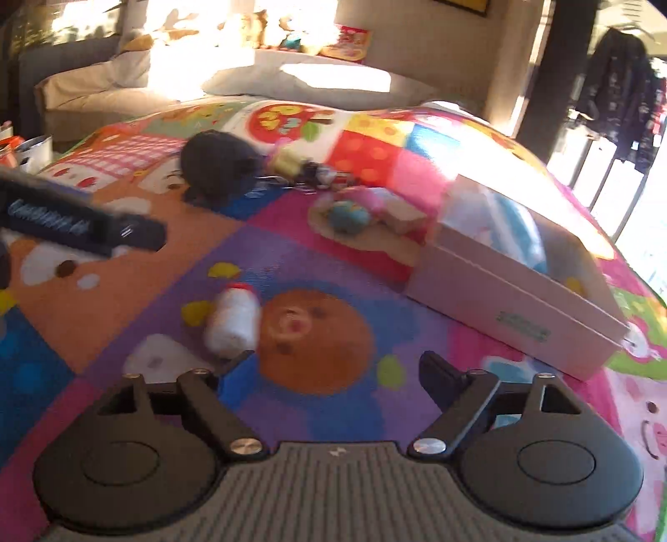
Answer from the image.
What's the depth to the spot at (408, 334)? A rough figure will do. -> Estimated at 9 inches.
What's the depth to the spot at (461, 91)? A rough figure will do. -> Estimated at 50 inches.
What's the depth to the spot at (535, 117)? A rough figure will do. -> Estimated at 37 inches.
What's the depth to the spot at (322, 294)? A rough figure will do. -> Estimated at 9 inches.
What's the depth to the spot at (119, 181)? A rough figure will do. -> Estimated at 12 inches.
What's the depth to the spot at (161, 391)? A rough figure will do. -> Estimated at 3 inches.
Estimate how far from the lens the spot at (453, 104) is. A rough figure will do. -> It's roughly 41 inches from the lens.
